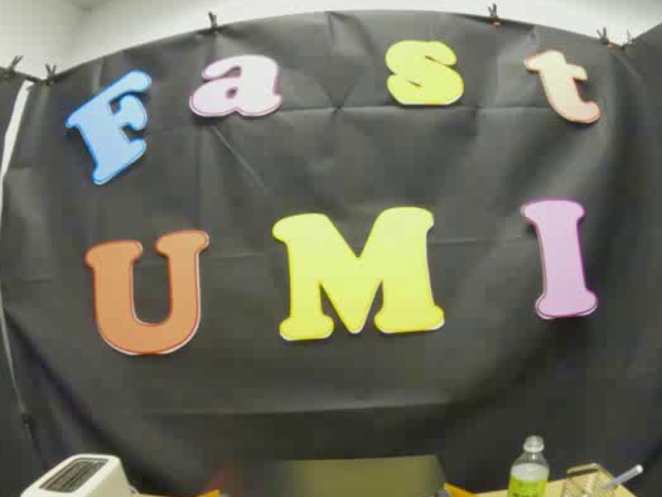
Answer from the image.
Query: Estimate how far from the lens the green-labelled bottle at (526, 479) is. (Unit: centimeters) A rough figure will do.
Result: 44 cm.
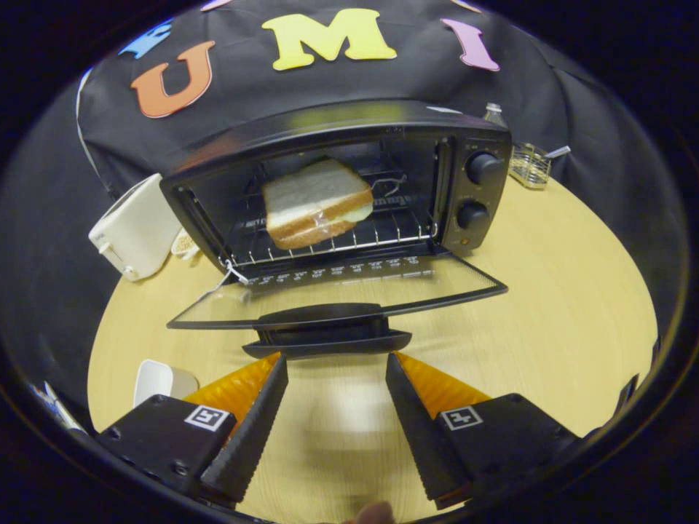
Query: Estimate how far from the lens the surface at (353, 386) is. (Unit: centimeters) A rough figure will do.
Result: 19 cm.
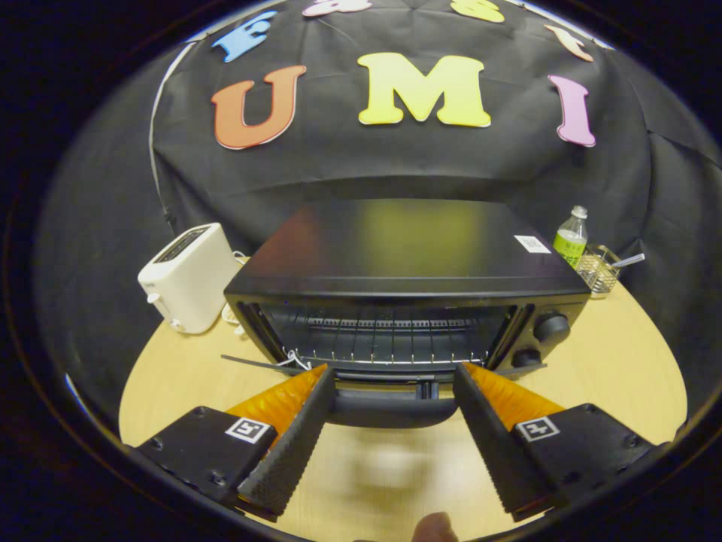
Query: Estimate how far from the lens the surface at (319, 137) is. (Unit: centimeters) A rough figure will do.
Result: 52 cm.
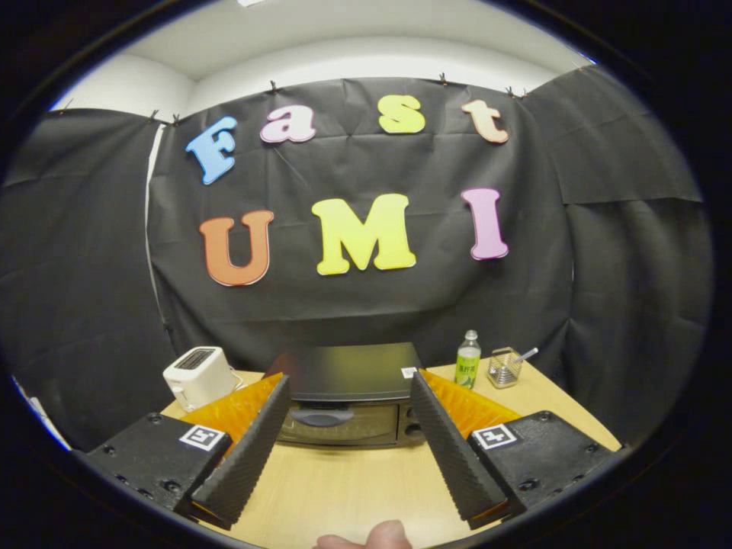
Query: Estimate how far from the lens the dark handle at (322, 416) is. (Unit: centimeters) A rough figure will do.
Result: 33 cm.
